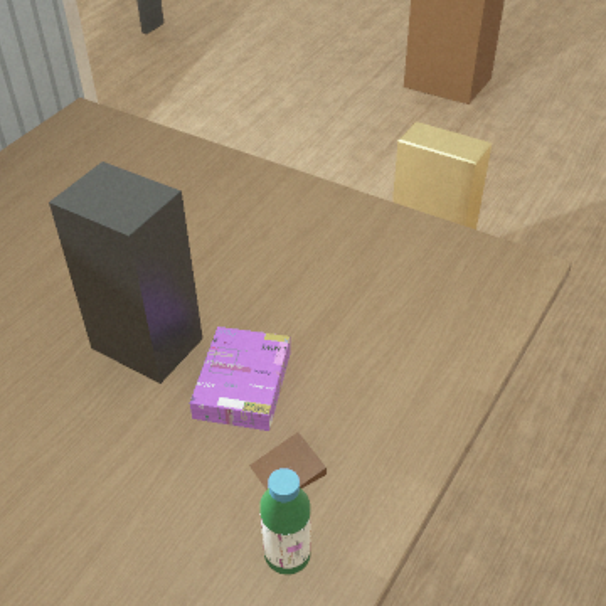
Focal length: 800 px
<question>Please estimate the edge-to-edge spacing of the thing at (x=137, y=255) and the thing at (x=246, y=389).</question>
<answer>0.025 meters</answer>
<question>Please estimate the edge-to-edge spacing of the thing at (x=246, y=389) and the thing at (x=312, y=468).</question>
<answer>0.029 meters</answer>
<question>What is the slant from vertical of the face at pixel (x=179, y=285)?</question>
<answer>0 degrees</answer>
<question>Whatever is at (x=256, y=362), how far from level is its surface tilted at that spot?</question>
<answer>0 degrees</answer>
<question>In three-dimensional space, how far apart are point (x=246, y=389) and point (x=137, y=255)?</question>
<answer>0.226 meters</answer>
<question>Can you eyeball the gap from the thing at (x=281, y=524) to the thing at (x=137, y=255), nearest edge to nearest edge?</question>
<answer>0.268 meters</answer>
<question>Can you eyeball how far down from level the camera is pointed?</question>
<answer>45 degrees</answer>
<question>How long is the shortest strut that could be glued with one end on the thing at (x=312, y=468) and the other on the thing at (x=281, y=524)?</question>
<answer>0.038 meters</answer>
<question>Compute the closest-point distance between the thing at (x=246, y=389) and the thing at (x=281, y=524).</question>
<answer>0.139 meters</answer>
